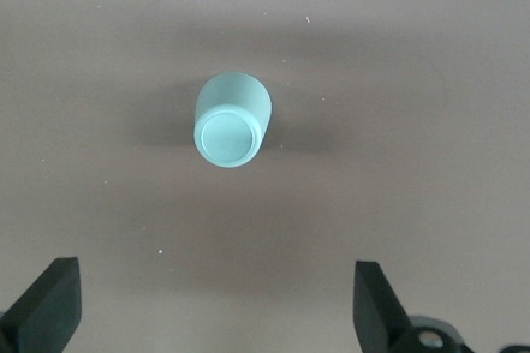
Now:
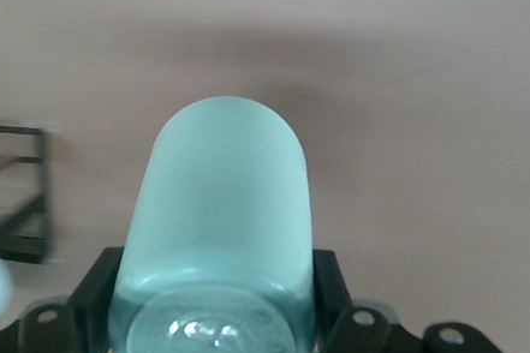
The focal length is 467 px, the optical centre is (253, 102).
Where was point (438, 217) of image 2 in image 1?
hidden
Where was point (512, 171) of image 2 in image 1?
[283, 69]
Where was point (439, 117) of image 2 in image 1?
[214, 23]
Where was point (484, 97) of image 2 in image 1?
[250, 4]
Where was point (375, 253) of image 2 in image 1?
[178, 150]
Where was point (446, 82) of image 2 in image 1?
out of view
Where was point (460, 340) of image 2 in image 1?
on the gripper
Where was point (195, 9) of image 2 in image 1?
out of view
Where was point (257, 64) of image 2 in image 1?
out of view
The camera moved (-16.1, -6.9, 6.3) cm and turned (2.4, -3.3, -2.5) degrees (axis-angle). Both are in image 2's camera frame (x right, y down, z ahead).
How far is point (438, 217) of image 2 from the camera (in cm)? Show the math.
Same point in image 1: hidden, so can't triangulate
Estimated depth ≈ 40.4 cm
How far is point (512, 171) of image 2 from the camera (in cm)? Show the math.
Same point in image 1: (283, 69)
Lens distortion: small
Corrected for the turn = (283, 69) rotated by (-2.4, 3.3, 2.5) degrees = (311, 90)
Shift in x = 311 − 512 = -201 px
Pixels from centre = 311 − 253 = 58 px
Depth = (focal length × move right − pixels from centre × move ahead) ÷ shift = (467 × (-16.1) − 58 × 6.3) ÷ (-201) = (-7518.7 − 365.4) ÷ (-201) = -7884.1 ÷ (-201) = 39.2 cm
